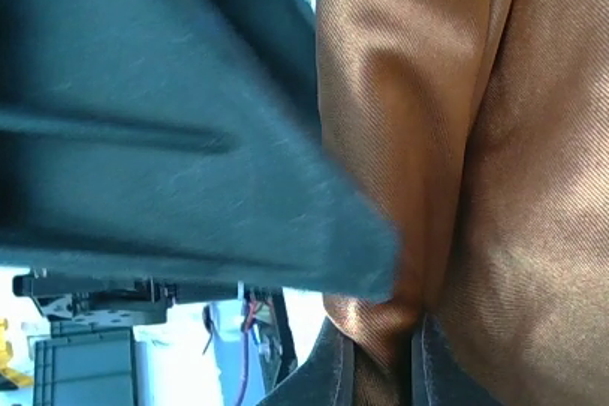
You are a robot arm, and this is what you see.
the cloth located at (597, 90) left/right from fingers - 3.8 cm right
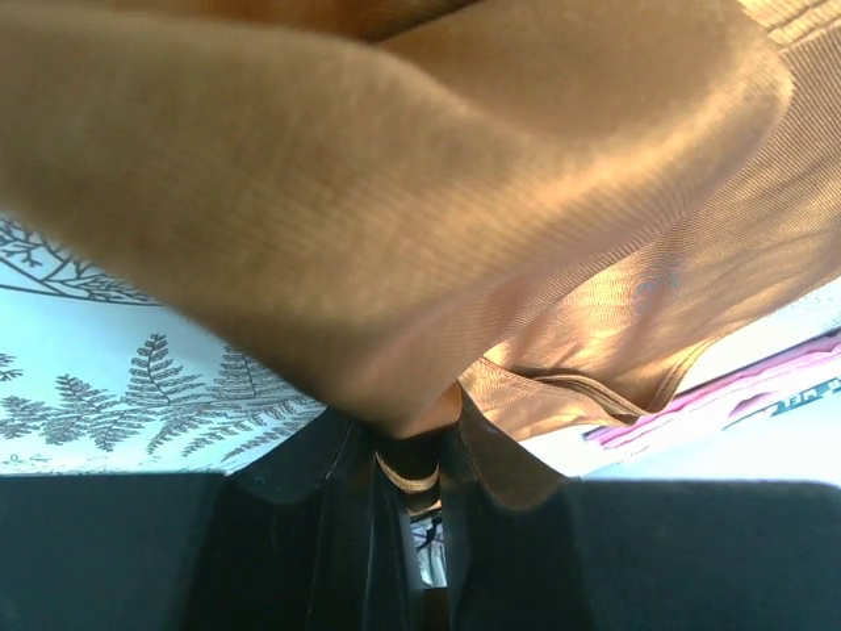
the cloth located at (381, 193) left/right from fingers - 0.2 cm left
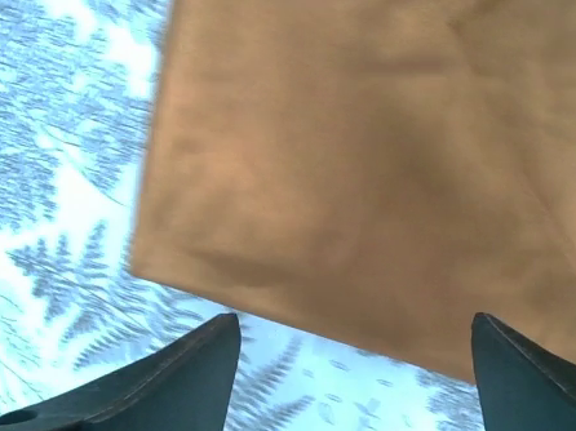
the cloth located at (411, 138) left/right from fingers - 2.2 cm right
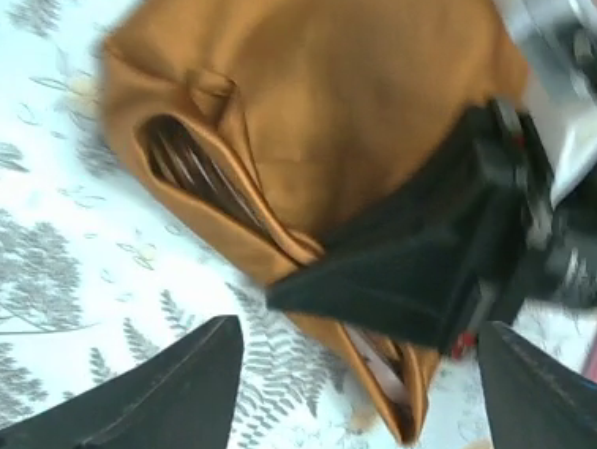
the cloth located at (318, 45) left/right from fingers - 2.1 cm left
